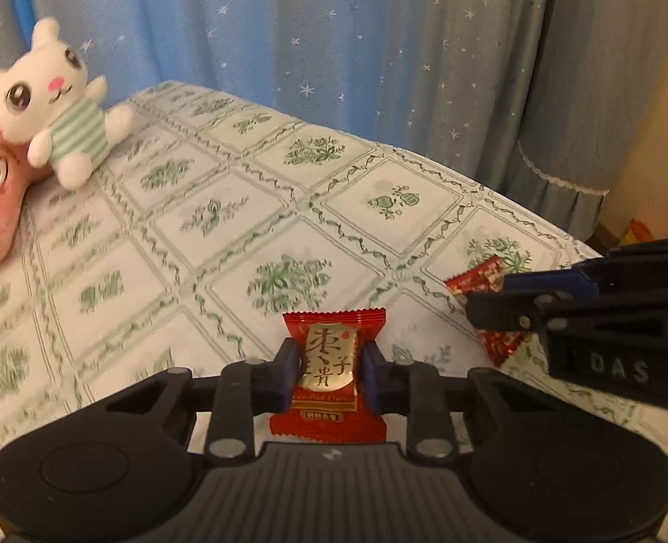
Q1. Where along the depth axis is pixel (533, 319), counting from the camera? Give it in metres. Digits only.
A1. 0.132

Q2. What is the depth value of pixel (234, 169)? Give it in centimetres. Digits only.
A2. 28.3

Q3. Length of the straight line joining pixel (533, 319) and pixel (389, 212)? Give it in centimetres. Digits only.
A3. 13.9

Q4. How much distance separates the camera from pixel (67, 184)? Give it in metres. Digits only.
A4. 0.263

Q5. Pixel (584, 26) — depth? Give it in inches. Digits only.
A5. 21.9

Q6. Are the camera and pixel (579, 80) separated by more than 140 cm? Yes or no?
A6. no

